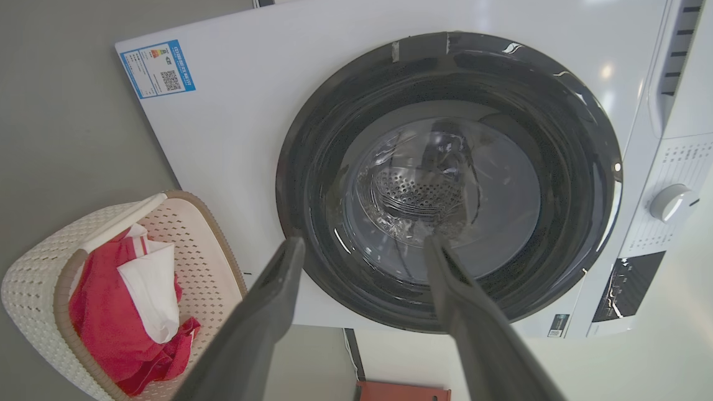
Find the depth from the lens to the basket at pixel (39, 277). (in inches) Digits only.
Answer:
11.4
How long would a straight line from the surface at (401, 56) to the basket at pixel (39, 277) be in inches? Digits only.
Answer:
17.8
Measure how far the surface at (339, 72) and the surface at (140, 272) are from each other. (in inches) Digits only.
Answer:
14.9
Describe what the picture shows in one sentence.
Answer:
A white front-loading washing machine with a round dark-rimmed door appears sideways in the view, with a cream basket holding red and white cloth beside it.
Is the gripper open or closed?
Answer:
The gripper is open.
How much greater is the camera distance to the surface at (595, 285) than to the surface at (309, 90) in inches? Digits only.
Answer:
4.3
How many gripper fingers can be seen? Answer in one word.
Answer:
Two
